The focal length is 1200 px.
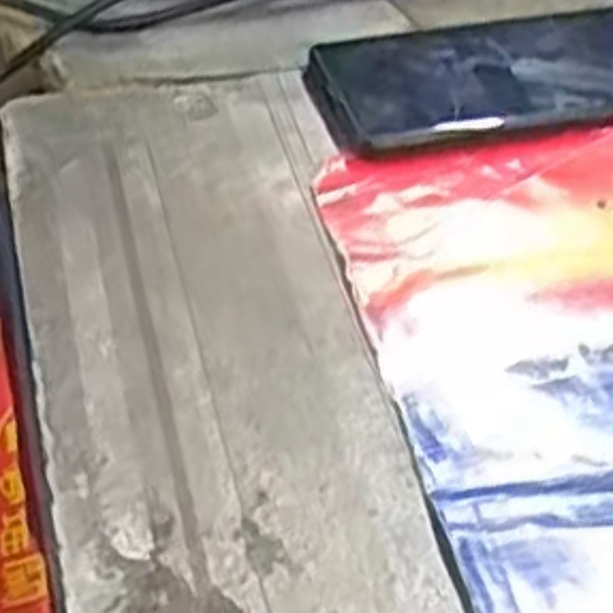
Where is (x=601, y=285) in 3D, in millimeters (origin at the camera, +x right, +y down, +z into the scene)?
(101, -7, 413)

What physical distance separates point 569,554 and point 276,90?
0.236 metres

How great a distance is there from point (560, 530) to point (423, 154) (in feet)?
0.574

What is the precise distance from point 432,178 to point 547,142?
52mm

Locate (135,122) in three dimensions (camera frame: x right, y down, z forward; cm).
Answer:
(-6.7, -7.2, 46.8)

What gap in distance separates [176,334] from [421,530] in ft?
0.339

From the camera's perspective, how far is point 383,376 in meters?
0.372

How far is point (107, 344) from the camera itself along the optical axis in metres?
0.376

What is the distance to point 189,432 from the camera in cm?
35.3

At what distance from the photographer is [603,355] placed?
0.388 meters

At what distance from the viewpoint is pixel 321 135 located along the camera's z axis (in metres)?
0.464

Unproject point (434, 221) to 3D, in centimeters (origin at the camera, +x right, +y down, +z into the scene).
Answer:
(4.6, -3.1, 43.4)

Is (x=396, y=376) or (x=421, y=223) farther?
(x=421, y=223)

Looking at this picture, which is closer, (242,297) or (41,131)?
(242,297)

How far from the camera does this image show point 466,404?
0.367 m

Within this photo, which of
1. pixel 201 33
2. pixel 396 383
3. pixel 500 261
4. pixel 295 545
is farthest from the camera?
pixel 201 33

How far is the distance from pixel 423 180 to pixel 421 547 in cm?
16.6

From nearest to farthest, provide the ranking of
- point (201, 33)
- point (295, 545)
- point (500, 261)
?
point (295, 545) → point (500, 261) → point (201, 33)

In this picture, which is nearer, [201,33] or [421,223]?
[421,223]

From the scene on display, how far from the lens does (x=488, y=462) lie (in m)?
0.351

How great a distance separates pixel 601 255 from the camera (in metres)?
0.425

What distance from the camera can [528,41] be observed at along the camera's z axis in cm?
50.9

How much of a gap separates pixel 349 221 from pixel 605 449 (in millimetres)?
125
